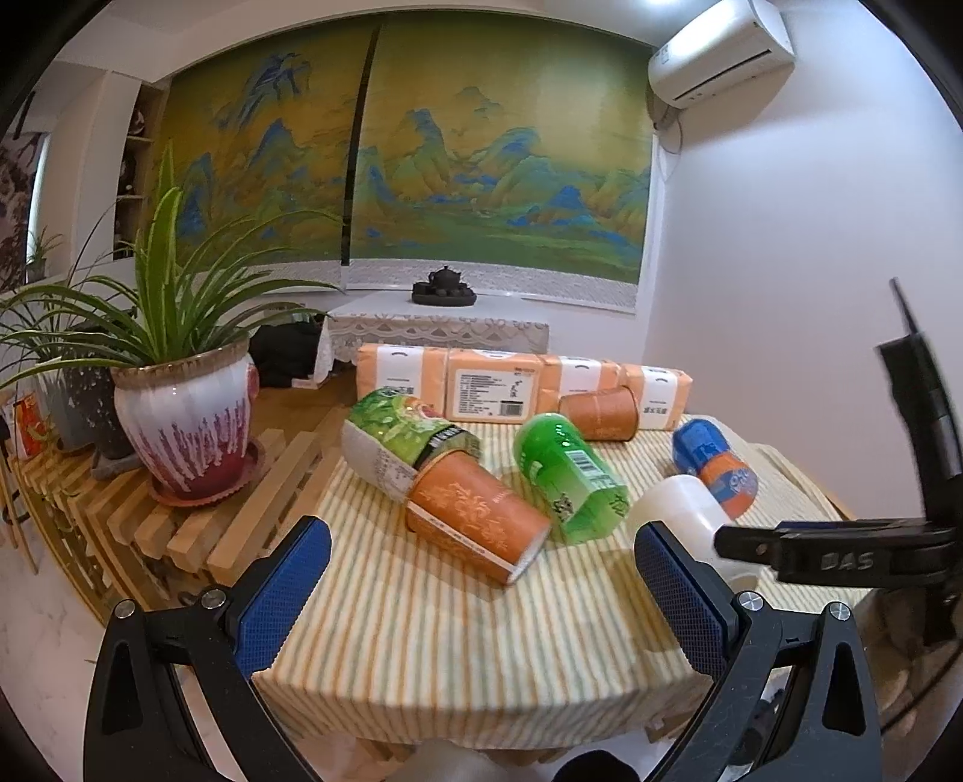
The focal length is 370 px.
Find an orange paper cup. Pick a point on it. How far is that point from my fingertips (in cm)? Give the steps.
Where the fingertips would meet: at (482, 505), depth ~ 13.1 cm
Orange paper cup: at (456, 506), depth ~ 22.9 cm
Ahead = object depth - fingertip depth = 22.9 - 13.1 = 9.8 cm
Right of the fingertips ~ -1.7 cm
Down from the fingertips ~ 2.7 cm
Distance = sqrt(ahead**2 + right**2 + down**2) = sqrt(9.8**2 + (-1.7)**2 + 2.7**2) = 10.3 cm
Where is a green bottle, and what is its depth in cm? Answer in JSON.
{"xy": [587, 495], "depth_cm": 25.5}
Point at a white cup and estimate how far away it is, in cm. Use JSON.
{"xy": [680, 500], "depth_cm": 22.5}
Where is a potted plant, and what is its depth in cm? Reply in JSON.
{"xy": [172, 343], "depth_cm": 23.8}
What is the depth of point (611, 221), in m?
1.596
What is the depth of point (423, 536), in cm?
24.8
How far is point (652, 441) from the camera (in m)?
0.460
